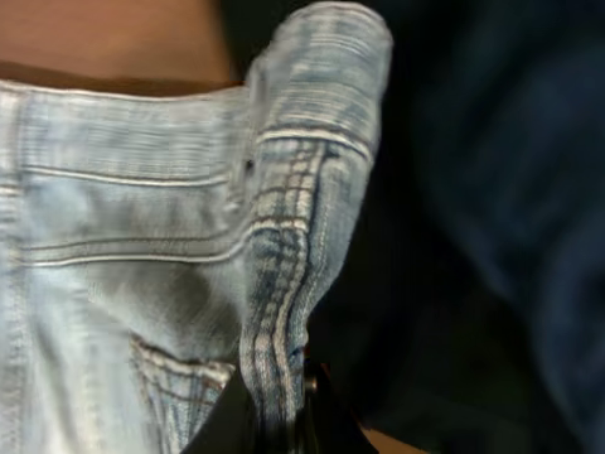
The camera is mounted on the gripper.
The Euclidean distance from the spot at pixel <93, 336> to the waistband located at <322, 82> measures 193 millimetres.
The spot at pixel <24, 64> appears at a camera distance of 202 millimetres.
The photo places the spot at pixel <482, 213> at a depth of 156 millimetres.
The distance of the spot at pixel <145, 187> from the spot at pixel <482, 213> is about 154 millimetres.
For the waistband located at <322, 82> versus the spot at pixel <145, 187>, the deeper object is the spot at pixel <145, 187>.
